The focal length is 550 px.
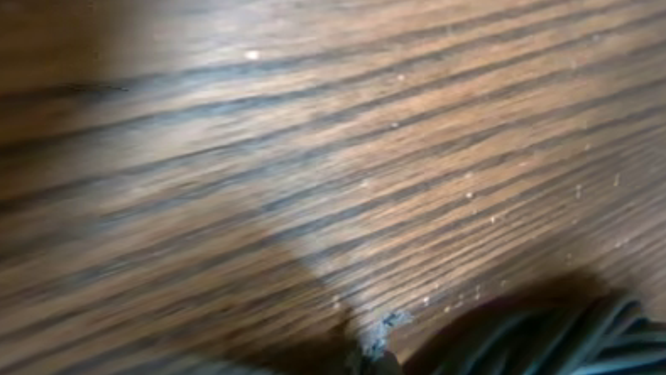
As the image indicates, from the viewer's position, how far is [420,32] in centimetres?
8.0

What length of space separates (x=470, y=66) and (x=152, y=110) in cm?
4.9

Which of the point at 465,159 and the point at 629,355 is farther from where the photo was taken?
the point at 629,355

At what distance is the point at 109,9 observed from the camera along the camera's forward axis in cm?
6.1

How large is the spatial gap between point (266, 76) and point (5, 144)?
0.030m

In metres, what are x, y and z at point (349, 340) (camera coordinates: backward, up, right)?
(-0.097, -0.027, 0.003)

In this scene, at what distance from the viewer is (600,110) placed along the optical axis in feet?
0.354

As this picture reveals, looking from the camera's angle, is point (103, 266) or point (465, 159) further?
point (465, 159)

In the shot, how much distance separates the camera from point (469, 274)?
106 millimetres

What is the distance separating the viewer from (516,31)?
0.292 ft

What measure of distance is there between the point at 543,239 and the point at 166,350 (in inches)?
3.04

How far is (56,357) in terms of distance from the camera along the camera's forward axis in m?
0.073

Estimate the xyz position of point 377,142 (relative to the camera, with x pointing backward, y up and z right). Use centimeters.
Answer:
(-8.4, 0.7, 0.7)

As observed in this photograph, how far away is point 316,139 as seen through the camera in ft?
0.260

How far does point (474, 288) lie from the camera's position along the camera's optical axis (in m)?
0.109

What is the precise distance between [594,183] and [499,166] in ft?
0.102

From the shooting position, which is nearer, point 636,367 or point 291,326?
point 291,326
